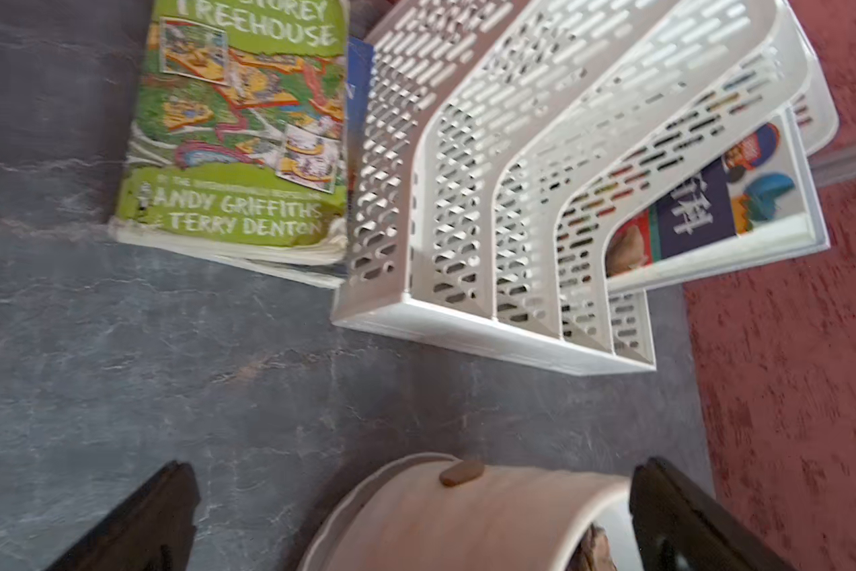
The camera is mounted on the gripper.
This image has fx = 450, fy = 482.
How far would my fingertips travel in a straight line to get to the white slotted file rack at (473,216) in cm? 28.7cm
Determine if the green paperback at (242,104) is positioned left of the end effector. Yes
How far ahead of the fingertips, in the direction they point, is the green paperback at (242,104) in cm? 23.4cm
To center the gripper's aim on the green paperback at (242,104), which vertical direction in the camera picture? Up
